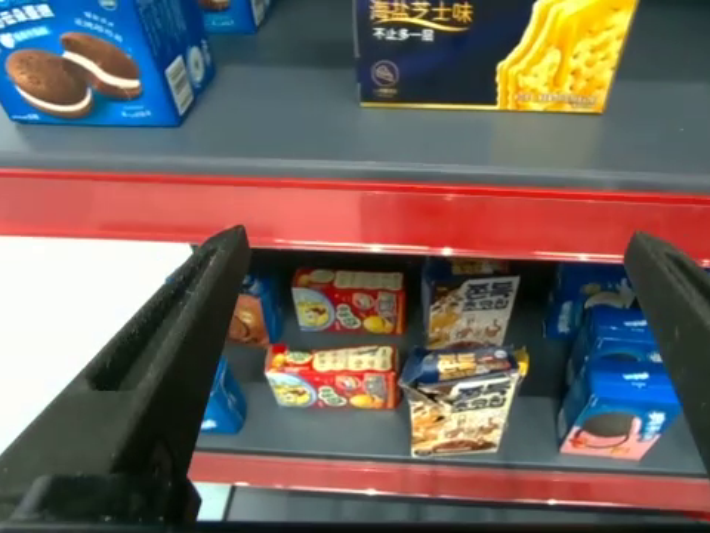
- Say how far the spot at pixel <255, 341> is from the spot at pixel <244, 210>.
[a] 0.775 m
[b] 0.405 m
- b
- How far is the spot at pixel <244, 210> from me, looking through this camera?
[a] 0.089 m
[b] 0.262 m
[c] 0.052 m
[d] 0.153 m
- b
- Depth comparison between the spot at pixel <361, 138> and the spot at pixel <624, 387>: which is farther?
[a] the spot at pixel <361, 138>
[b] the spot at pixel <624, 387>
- b
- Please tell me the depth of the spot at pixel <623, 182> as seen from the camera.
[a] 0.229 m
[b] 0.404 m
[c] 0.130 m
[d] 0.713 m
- a
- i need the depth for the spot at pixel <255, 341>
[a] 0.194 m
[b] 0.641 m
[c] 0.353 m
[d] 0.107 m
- b
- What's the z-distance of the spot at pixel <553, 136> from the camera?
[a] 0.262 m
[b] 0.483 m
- a
